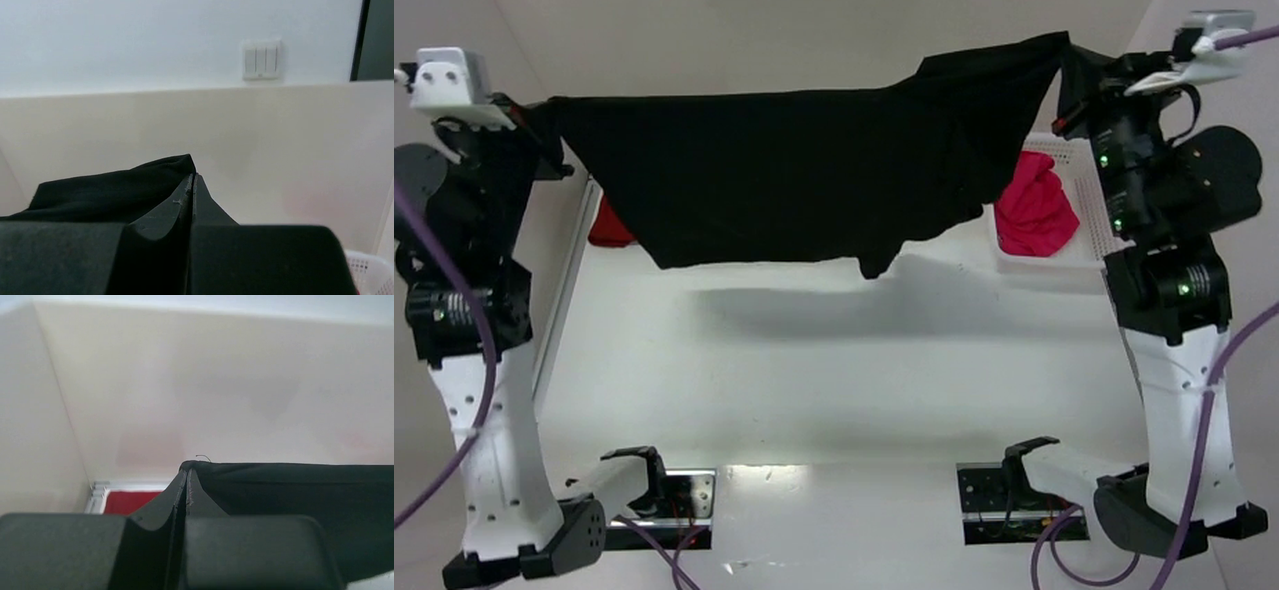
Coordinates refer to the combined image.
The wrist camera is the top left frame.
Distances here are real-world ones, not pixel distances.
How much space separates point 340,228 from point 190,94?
558 millimetres

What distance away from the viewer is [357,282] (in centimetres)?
65.5

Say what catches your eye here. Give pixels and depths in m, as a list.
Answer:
- light switch (261, 59): 0.574 m
- cloth (108, 192): 0.175 m

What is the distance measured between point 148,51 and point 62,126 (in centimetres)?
35.1

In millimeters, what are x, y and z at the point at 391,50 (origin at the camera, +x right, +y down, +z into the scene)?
(398, -199, 507)

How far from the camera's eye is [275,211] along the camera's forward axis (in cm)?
72.8

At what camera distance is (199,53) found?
59.8cm

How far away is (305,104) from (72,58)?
0.598m

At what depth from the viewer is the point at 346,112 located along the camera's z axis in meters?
0.551

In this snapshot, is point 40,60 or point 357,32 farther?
point 40,60

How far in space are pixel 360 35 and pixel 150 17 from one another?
45.2 centimetres

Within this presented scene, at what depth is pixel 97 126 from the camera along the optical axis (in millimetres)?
727

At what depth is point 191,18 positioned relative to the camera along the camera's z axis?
1.860 ft

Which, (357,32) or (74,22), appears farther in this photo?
(74,22)

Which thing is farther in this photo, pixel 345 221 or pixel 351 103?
pixel 345 221

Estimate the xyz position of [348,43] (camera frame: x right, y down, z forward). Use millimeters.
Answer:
(315, -216, 520)

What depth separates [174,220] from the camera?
0.084m

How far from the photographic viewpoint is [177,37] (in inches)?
23.30
